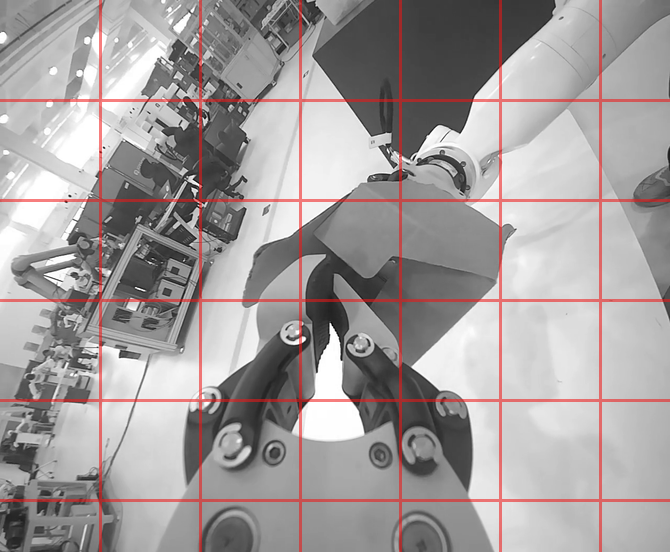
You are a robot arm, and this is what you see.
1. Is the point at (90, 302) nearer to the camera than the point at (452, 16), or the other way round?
point at (452, 16)
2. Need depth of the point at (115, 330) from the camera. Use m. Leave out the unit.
2.36
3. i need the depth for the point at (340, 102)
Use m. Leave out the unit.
2.57
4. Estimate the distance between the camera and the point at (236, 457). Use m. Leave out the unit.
0.06
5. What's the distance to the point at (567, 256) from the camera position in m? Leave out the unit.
0.36
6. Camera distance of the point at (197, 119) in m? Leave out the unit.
4.19
